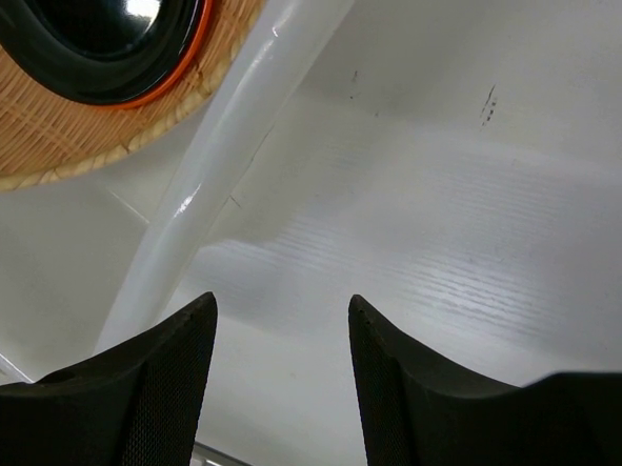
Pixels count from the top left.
If a grasp were aimed at the exact centre of this view, on which side of the gripper would the black plate @ 95,52 be, right or left? Answer: Left.
Which side border of the image, left or right, has less space between it and the woven basket tray @ 34,137? Answer: Left.
If the woven basket tray @ 34,137 were slid straight up to the top edge of the photo, would it still be in the right half? Answer: No.
